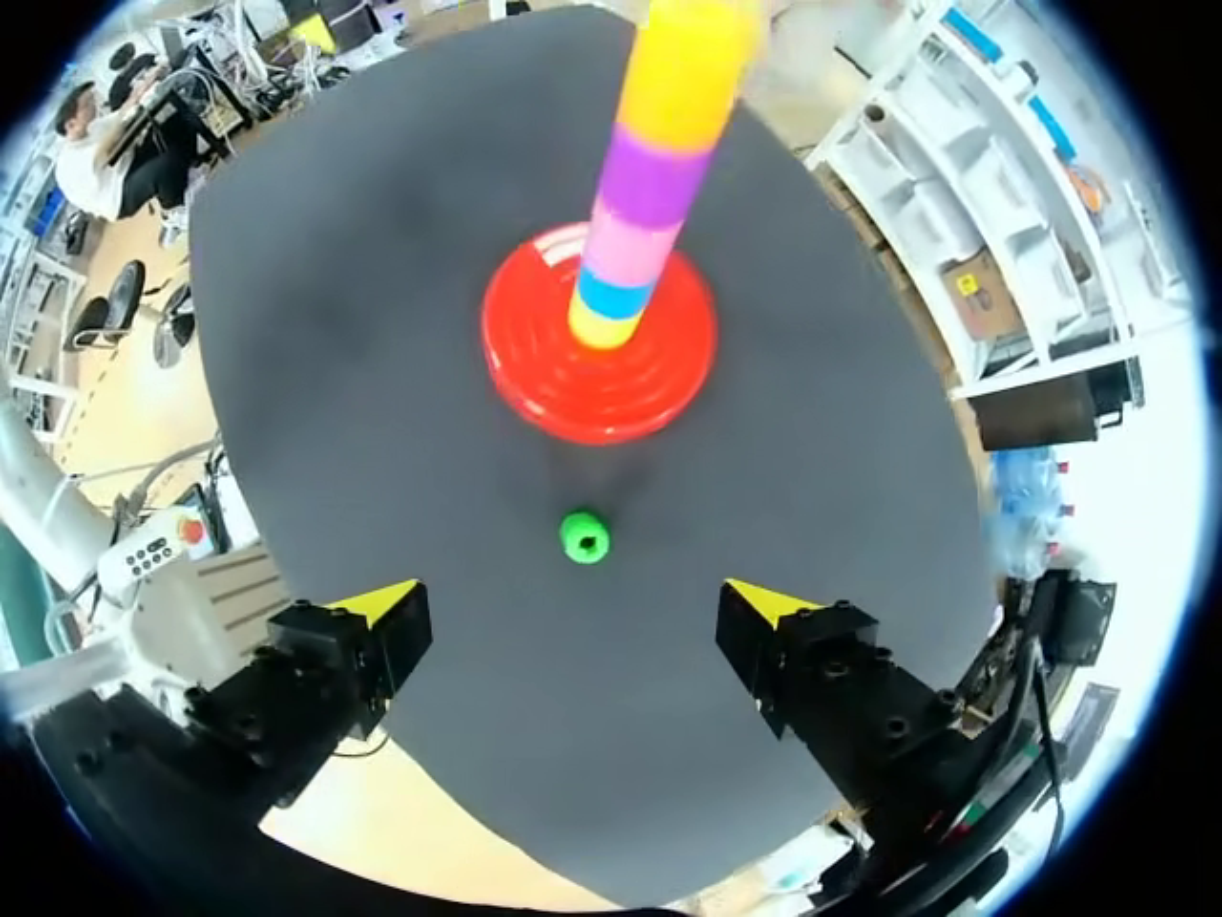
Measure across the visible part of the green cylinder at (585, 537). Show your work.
Real span ≈ 2.9 cm
Edge pixels: (560, 537), (610, 537)
Span in the image = 610 − 560 = 50 px
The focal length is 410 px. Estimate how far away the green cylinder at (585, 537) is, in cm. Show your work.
Distance from the camera = focal length × real span / span in the image = 410 × 2.9 / 50 = 23.8 cm
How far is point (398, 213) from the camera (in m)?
0.289
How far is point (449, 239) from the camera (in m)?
0.291
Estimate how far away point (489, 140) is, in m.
0.302
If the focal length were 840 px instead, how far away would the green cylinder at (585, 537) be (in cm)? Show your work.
Distance from the camera = focal length × real span / span in the image = 840 × 2.9 / 50 = 48.7 cm
